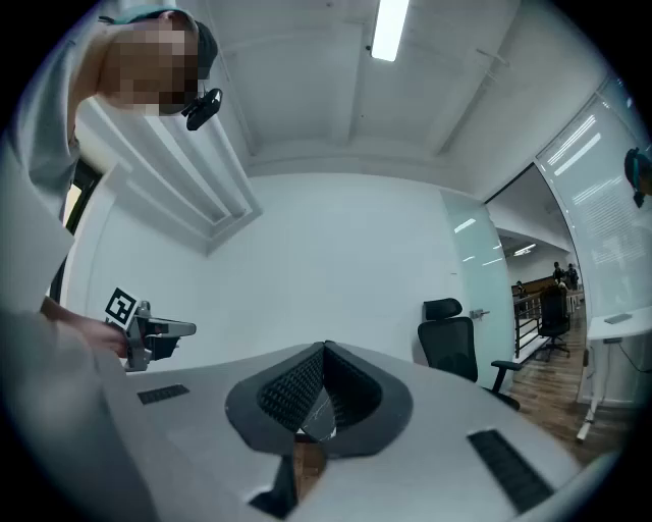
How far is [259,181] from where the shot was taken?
4.822 ft

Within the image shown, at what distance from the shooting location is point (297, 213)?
1.362m

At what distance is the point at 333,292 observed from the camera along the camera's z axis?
3.845 ft

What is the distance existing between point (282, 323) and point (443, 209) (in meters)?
2.038

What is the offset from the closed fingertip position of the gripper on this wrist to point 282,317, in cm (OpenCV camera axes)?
(-31.3, 36.1, 99.7)

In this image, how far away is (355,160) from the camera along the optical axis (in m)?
1.842

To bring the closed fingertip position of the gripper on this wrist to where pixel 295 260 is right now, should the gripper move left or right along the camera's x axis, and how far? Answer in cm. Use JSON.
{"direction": "left", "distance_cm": 22.9}

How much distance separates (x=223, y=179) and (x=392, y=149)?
230.8 centimetres

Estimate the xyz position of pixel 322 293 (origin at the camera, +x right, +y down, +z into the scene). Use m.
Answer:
(-0.020, 0.233, 1.168)

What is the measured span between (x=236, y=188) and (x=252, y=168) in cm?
93.8

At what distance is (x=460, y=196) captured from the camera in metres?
1.560

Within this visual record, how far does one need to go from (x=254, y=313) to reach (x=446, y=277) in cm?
173.2

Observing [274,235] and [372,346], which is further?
[274,235]

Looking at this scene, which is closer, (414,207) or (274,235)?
(274,235)

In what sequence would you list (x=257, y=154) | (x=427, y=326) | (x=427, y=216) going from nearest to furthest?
(x=427, y=326)
(x=427, y=216)
(x=257, y=154)

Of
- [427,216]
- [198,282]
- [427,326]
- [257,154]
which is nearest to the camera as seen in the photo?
[427,326]

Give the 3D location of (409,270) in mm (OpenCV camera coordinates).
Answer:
(733, 68, 1243)

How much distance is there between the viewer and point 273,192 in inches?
56.26

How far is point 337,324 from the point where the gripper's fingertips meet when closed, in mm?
1084

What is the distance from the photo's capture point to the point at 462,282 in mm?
1223

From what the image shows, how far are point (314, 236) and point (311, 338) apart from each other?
0.828 meters

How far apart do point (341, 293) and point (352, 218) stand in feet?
2.231

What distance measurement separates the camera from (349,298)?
116.2 cm

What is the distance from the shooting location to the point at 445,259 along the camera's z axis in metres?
1.288

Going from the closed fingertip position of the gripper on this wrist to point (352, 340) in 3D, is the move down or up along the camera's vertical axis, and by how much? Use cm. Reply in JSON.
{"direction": "down", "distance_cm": 52.7}

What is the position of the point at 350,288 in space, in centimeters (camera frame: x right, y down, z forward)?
(20.3, 19.7, 118.5)

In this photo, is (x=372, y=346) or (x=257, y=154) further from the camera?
(x=257, y=154)
